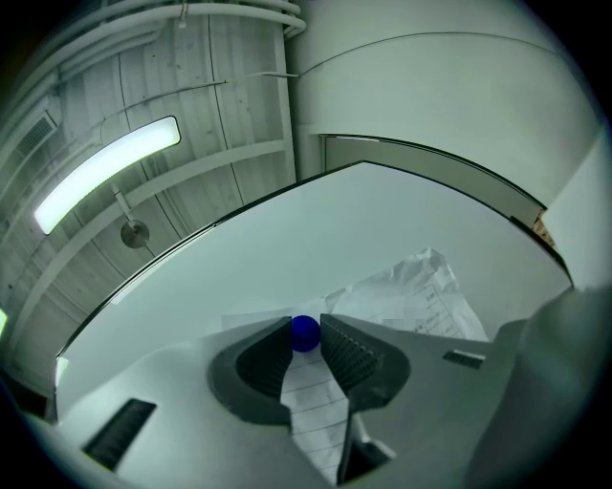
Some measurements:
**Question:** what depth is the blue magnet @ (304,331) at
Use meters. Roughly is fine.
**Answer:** 0.10

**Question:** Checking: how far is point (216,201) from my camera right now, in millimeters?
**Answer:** 979

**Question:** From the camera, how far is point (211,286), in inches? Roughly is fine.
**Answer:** 6

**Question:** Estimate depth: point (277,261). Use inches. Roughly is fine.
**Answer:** 7

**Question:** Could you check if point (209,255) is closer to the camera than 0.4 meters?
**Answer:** Yes

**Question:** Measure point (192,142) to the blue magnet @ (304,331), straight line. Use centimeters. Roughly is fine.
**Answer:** 110

